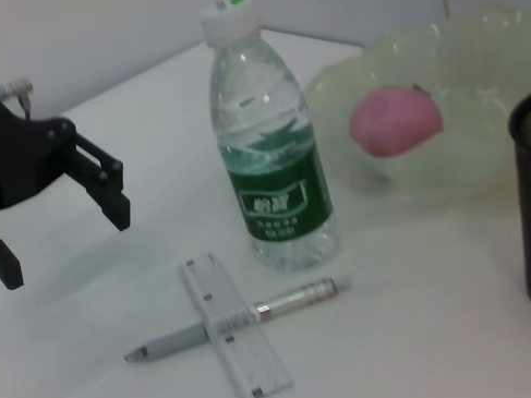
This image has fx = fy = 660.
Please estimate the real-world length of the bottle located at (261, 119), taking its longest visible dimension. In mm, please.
179 mm
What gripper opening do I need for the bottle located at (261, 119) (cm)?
5.6 cm
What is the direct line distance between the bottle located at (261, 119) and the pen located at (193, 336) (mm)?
141 mm
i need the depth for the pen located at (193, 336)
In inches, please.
16.3 in
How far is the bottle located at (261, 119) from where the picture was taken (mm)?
386 mm
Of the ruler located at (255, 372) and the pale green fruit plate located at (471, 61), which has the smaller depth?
The ruler
